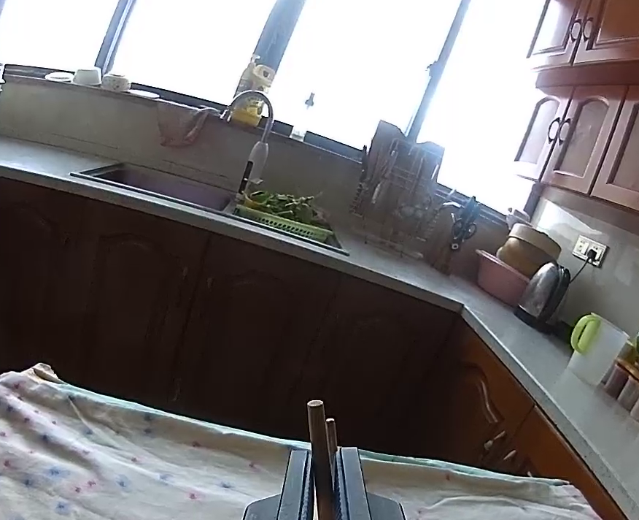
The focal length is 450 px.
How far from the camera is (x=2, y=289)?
1.075m

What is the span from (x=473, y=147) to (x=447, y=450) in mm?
1335

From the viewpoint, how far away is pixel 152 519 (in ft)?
0.955

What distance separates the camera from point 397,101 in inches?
70.20

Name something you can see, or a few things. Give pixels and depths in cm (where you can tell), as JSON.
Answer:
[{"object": "flowered cloth", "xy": [48, 512], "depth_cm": 25.3}, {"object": "sink", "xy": [165, 189]}, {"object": "wooden chopstick", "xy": [319, 453]}]

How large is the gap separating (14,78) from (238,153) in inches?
40.51

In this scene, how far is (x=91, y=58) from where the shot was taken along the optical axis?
1.599m

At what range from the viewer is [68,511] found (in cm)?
26.2

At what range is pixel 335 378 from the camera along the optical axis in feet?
4.090

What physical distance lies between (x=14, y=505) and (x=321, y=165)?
1.483m

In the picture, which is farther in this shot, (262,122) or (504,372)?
(262,122)

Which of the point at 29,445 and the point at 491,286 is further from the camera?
the point at 491,286

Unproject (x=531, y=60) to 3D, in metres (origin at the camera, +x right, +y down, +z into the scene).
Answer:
(0.826, -0.833, 1.540)

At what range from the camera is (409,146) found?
1472 mm

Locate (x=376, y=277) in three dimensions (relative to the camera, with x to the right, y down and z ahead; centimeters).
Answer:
(14.7, 4.3, 117.7)

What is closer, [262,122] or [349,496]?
[349,496]

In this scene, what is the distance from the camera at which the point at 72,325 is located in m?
1.131

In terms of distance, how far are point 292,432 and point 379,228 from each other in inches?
29.13
